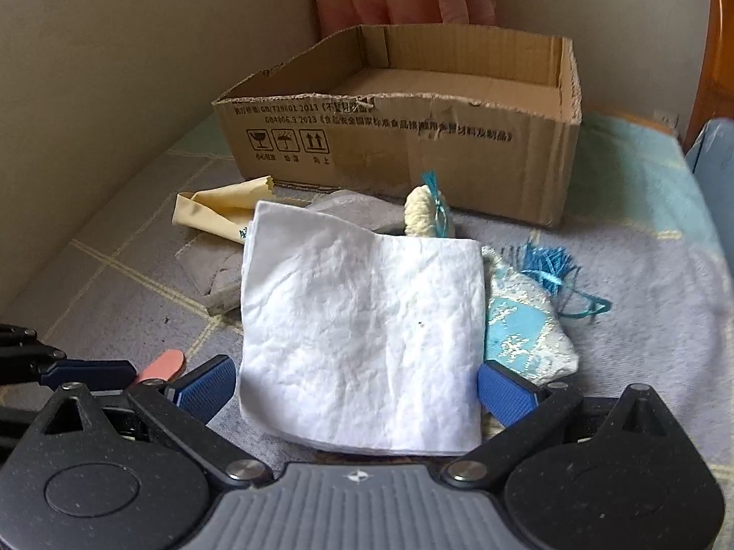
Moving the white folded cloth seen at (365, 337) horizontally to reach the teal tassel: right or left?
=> Right
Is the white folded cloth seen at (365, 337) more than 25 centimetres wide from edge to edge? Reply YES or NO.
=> NO
